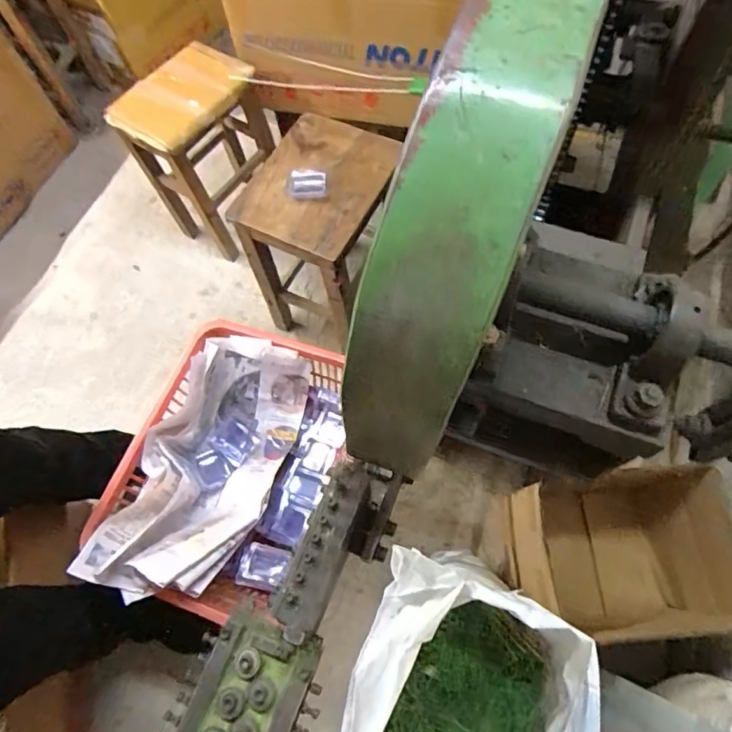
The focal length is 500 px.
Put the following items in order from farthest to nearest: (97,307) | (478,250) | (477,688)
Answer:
(97,307) > (477,688) > (478,250)

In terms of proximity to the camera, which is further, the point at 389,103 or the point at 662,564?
the point at 389,103

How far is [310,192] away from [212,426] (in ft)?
1.659

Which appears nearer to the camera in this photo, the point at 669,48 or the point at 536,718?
the point at 536,718

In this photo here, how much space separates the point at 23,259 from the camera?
70.77 inches

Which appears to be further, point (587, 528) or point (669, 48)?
point (587, 528)

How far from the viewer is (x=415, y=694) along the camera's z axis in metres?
0.758

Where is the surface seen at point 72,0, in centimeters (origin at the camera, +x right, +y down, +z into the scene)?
(-98.2, -122.5, 168.2)

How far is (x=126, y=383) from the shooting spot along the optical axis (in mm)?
1396

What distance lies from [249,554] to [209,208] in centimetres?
88.2

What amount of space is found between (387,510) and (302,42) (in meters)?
1.198

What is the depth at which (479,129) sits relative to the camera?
23.3 centimetres

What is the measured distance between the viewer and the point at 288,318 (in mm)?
1392

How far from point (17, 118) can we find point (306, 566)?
6.203ft

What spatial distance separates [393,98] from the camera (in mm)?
1250

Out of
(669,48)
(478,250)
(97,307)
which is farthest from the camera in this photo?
(97,307)

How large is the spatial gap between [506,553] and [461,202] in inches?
41.13

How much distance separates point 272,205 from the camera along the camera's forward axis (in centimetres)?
101.0

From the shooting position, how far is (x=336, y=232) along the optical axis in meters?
0.965

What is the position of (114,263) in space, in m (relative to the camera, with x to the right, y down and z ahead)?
(-0.810, -0.330, 1.620)

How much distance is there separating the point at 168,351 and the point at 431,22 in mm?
1051

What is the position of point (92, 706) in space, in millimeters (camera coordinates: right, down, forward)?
(-559, 696, 1027)

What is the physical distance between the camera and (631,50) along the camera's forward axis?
880mm
